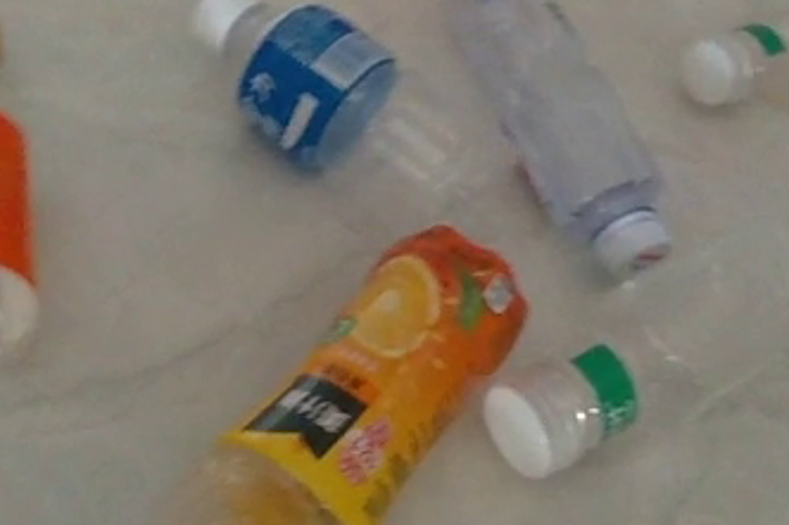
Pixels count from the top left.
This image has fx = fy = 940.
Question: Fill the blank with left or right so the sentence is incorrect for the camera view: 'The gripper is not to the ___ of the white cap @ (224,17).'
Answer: right

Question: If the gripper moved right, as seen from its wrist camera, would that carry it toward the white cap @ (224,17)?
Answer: no

